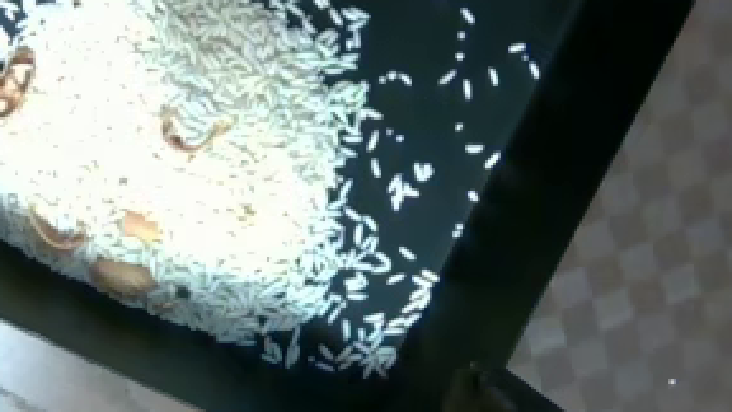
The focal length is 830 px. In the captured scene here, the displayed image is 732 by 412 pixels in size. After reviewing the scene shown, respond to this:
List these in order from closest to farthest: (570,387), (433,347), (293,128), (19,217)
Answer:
(19,217) < (293,128) < (433,347) < (570,387)

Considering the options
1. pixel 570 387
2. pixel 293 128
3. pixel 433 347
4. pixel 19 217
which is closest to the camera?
pixel 19 217

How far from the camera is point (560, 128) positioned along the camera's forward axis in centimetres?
26.7

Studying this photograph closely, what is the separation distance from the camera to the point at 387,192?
10.54 inches

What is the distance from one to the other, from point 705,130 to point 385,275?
118 millimetres

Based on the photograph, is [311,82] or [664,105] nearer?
[311,82]

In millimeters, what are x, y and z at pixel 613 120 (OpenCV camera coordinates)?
(69, -25, 251)

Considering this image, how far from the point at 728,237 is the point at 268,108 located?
0.164 metres

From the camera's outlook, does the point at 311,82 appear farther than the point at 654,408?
No

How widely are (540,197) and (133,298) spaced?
0.416ft

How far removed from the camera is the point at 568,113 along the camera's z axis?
267mm

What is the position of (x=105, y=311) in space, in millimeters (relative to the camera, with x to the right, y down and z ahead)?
(-77, 32, 240)

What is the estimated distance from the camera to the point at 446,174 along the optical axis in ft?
0.895

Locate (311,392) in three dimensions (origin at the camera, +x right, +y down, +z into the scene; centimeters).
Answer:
(-1.9, 5.9, 27.0)

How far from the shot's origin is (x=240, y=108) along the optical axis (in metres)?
0.247

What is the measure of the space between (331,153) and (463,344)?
0.230ft

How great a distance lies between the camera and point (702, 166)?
11.72 inches

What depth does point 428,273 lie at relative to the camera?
0.277 metres

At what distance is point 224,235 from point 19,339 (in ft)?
0.235

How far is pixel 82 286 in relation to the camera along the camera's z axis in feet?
0.789

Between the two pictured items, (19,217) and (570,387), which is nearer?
(19,217)

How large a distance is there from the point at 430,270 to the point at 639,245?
7.2cm

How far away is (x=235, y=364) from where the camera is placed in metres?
0.259
